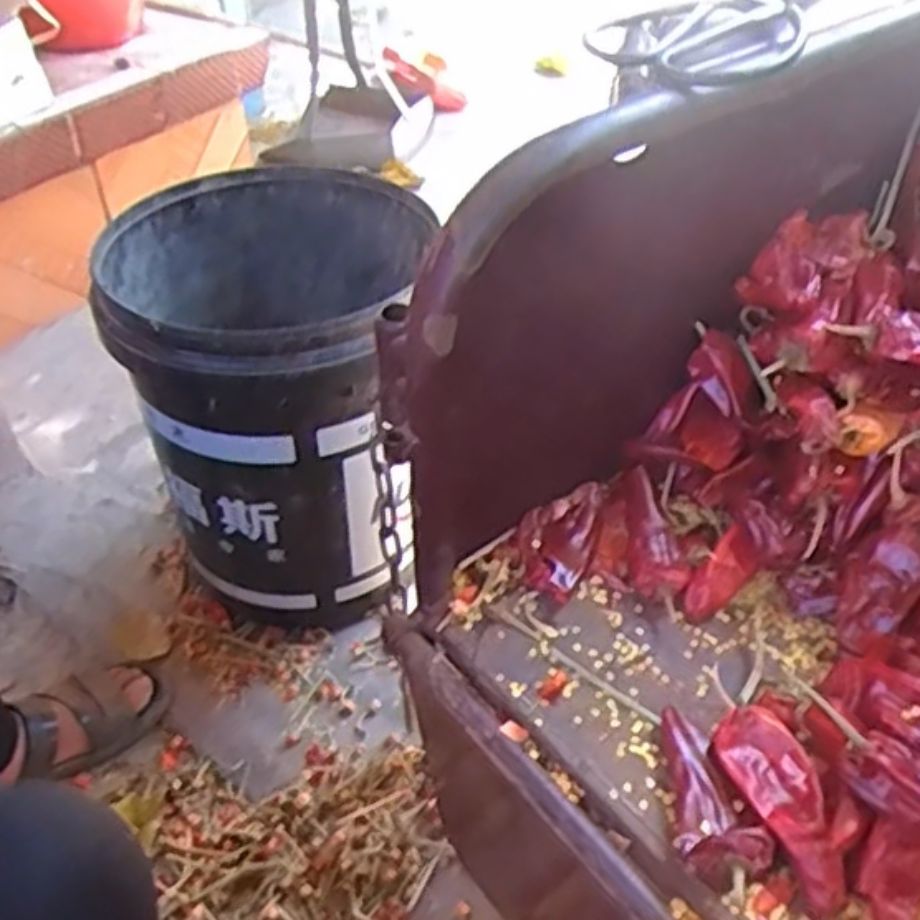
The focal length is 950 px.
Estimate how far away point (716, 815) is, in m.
0.374
